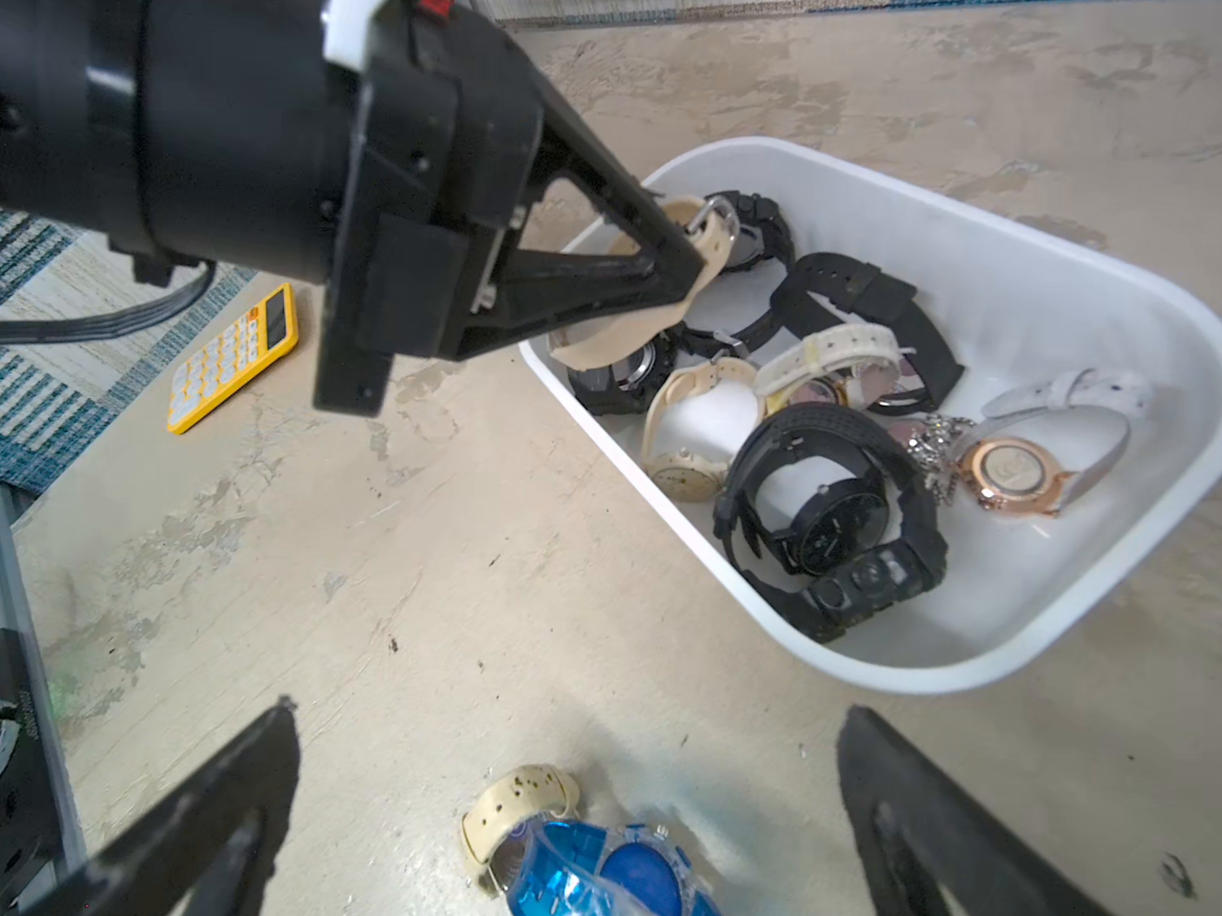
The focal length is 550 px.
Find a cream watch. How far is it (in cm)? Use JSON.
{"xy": [614, 342], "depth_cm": 19.0}
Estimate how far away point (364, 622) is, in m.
0.31
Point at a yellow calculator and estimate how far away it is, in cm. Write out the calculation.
Pixel: (232, 358)
Endpoints: (168, 408), (296, 309)
Size in pixels = sqrt((296 - 168)^2 + (408 - 309)^2) = 162 px
Actual size: about 14.4 cm
Depth = focal length * actual size / size in pixels = 550 * 14.4 / 162 = 48.9 cm
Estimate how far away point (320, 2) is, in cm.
11.0
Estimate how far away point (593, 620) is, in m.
0.26
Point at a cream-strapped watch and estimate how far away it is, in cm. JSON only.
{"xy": [515, 798], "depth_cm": 18.6}
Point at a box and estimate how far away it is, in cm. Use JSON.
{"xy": [980, 676], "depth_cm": 14.2}
